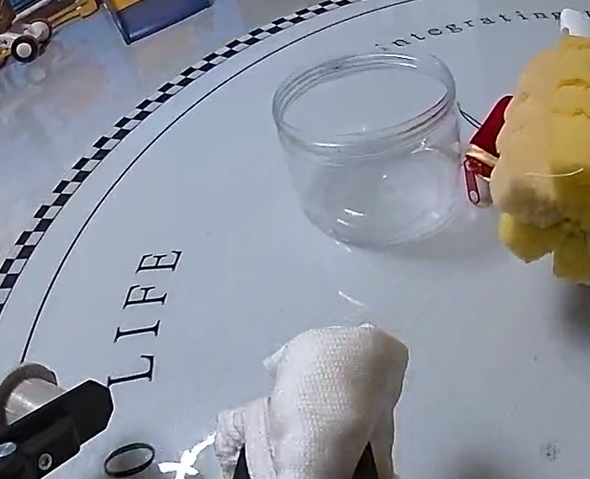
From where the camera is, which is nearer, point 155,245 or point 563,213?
point 563,213

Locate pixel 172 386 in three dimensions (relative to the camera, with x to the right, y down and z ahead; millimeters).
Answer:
(-49, 58, 203)

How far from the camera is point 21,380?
0.507 ft

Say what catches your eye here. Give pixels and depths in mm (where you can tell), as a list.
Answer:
- yellow sponge (576,162): 127 mm
- clear plastic jar (364,154)
- crumpled white cloth (330,405): 96 mm

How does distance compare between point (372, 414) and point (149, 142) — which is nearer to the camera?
point (372, 414)

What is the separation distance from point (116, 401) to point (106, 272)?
81mm

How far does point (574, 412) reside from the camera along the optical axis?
0.153m

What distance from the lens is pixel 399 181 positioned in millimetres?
212

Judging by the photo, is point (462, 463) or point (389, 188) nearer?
point (462, 463)

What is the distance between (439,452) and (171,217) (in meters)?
0.185

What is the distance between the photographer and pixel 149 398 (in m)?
0.201

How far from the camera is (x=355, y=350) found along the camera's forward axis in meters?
0.104

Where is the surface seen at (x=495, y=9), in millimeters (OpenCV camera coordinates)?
(155, -189, 376)

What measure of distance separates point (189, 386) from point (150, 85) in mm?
1388

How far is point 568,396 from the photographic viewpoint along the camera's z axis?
158 mm

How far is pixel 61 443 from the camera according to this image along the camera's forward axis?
13.2cm

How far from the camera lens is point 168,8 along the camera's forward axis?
6.105ft

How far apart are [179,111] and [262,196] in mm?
135
